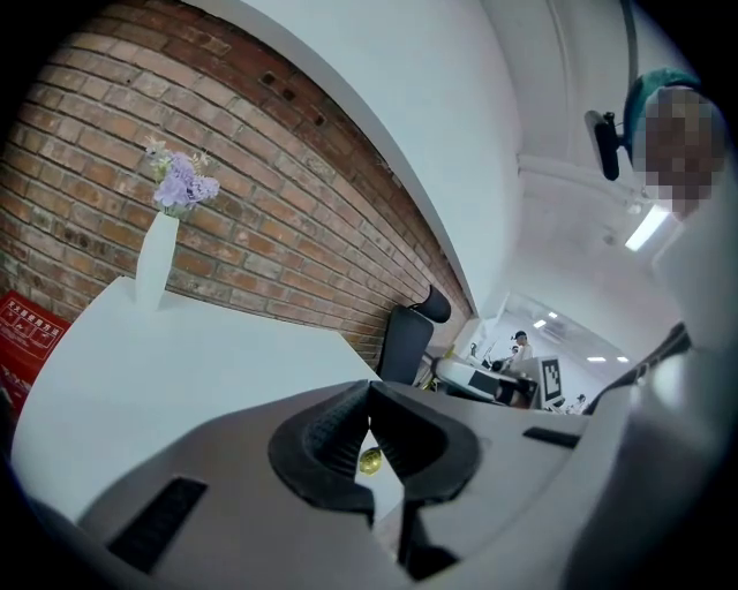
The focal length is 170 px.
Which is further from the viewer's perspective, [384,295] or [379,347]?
[379,347]

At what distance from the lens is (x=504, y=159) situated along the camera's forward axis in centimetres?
96.8

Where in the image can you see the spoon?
(369,462)

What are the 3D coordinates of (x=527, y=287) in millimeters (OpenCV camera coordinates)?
(2664, -133, 2346)

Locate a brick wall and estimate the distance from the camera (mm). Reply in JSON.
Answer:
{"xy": [265, 219], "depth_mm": 434}

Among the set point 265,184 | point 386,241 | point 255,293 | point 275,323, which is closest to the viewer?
point 265,184

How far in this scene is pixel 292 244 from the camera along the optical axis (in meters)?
0.518

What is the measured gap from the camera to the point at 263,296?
0.524m

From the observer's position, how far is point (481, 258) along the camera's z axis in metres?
1.381

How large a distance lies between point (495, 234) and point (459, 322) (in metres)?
1.359

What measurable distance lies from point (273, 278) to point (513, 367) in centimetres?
63.1

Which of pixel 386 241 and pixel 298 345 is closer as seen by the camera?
pixel 298 345

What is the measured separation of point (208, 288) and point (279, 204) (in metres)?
0.324

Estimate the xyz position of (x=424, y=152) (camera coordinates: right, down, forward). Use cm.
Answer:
(19.5, -50.6, 49.9)

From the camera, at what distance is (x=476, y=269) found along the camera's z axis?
1.400 metres

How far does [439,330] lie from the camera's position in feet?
6.251

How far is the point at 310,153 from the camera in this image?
0.422 meters

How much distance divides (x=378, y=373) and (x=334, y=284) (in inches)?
21.13

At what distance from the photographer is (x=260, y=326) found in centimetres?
49.2
